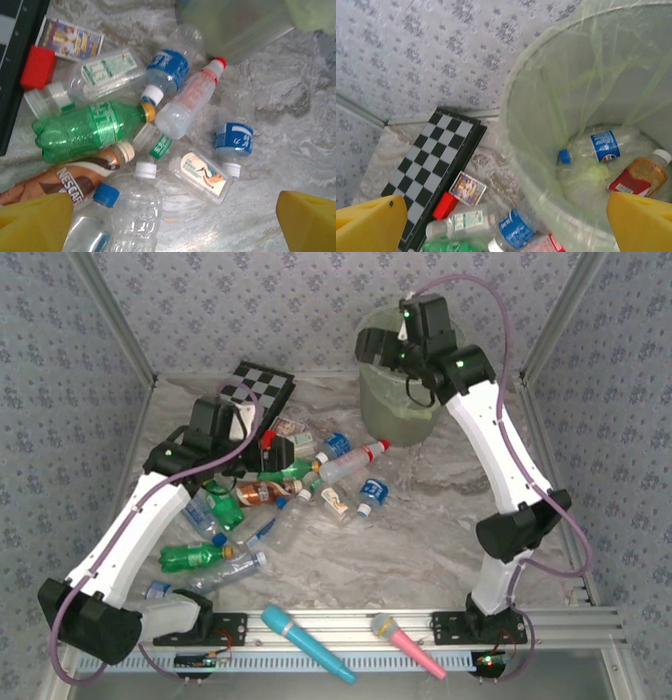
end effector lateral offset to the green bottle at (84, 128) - left: 0.112 metres
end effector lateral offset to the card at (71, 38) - left: 0.159 metres
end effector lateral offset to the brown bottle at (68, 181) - left: 0.122 metres
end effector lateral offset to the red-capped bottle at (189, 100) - right: 0.025 metres
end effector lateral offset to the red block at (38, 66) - left: 0.186 metres
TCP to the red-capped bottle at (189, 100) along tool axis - 0.245 metres
